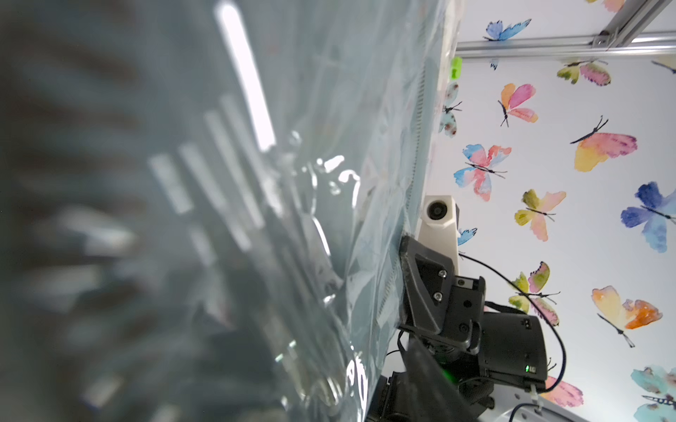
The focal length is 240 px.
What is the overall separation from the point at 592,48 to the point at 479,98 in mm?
248

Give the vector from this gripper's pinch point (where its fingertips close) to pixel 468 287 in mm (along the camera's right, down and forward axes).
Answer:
(108, 7, 106)

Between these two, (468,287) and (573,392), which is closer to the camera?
(468,287)

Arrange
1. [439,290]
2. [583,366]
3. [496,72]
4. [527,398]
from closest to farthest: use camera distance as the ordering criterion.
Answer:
[439,290] → [527,398] → [583,366] → [496,72]

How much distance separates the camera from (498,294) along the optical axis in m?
0.621

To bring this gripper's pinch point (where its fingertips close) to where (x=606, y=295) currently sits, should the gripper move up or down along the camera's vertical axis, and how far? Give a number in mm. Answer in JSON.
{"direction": "down", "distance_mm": 120}

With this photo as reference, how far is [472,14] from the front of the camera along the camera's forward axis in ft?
1.927

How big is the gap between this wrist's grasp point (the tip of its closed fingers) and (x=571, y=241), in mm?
734

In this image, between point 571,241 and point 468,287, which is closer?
point 468,287

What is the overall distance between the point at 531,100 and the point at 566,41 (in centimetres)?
13.7

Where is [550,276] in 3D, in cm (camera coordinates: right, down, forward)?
(51.5, 14.1, 58.2)

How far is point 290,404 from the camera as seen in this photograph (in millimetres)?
82

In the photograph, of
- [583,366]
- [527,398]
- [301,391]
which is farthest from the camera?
[583,366]

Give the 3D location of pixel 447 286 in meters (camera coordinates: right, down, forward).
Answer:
(0.086, 0.054, 0.192)

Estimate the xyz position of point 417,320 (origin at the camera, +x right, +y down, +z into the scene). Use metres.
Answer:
(0.056, 0.072, 0.174)

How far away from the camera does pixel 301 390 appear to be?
92 millimetres

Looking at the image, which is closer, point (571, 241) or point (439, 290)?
point (439, 290)

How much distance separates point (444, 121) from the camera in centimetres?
70.8

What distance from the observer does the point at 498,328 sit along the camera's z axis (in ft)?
0.752

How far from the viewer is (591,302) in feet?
1.798

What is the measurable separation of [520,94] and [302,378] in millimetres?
829

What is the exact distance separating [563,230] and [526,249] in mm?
91

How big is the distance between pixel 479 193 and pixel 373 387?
0.659 m

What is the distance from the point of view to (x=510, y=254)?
0.619 m

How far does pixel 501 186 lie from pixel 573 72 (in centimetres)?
31.2

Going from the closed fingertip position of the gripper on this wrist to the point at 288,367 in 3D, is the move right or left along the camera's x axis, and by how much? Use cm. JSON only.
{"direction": "left", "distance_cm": 1.7}

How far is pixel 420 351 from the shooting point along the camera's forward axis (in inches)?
2.76
